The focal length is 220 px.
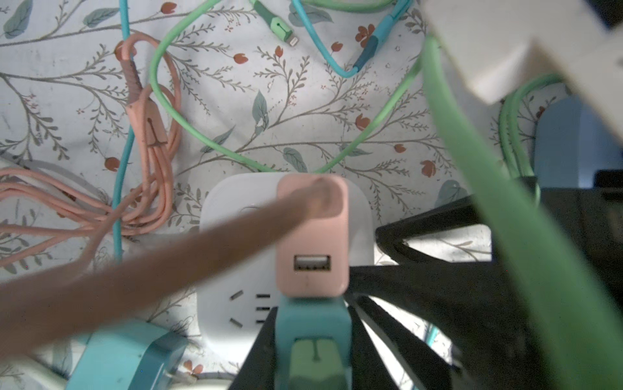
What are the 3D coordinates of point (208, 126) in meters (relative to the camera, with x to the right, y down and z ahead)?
(-0.072, -0.044, 0.153)

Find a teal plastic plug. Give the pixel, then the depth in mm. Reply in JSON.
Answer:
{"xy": [313, 321], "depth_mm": 73}

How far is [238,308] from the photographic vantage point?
0.119m

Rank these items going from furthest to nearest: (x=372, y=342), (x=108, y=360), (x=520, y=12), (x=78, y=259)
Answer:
(x=78, y=259) > (x=108, y=360) > (x=372, y=342) > (x=520, y=12)

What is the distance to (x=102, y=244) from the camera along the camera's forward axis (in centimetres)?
14.7

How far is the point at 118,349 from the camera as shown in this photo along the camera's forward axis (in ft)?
0.395

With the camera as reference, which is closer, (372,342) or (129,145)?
(372,342)

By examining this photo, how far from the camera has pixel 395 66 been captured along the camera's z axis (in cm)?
16.0

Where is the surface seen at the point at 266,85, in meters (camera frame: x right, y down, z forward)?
(-0.032, -0.073, 0.156)

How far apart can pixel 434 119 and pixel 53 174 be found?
0.261m

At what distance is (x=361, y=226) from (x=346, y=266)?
0.166 ft

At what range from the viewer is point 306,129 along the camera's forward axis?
15.5cm

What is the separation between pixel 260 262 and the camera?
11.9cm

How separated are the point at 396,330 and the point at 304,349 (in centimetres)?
5.2

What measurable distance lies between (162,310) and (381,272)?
147 millimetres

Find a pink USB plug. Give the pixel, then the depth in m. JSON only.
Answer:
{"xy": [311, 257], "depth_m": 0.075}

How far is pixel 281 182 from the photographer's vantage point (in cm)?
7.7

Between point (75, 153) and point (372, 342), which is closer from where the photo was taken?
point (372, 342)

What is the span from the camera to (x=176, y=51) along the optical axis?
155mm

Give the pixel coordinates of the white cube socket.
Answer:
[222, 216]
